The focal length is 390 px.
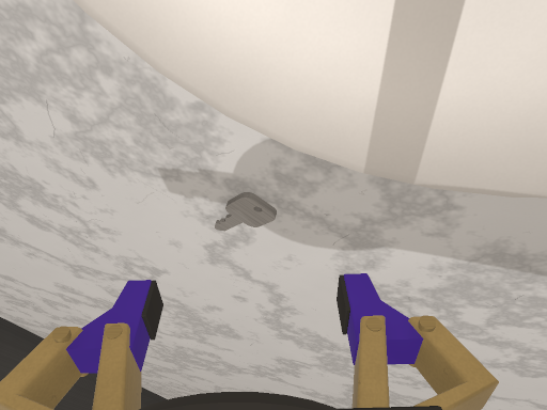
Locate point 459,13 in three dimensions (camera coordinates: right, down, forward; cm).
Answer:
(4.1, -4.2, 8.6)

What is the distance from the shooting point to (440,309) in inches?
8.68

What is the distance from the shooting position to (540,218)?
0.14 metres

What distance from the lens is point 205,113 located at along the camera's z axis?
14.0cm

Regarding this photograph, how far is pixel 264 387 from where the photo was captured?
1.793 ft

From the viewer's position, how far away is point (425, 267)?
188mm

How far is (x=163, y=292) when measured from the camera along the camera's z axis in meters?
0.31

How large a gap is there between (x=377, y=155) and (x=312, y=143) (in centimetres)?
1.9

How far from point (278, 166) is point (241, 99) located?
5.0cm

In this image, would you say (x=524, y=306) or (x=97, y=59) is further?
(x=524, y=306)

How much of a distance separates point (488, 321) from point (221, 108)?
0.20m

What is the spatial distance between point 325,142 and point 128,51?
0.07 m

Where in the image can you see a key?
(246, 211)

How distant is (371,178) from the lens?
0.15m

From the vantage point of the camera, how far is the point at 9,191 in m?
0.23

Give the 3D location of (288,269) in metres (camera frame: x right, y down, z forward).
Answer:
(0.009, 0.037, 0.226)

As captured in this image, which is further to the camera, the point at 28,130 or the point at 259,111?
the point at 28,130

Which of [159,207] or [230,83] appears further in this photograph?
[159,207]
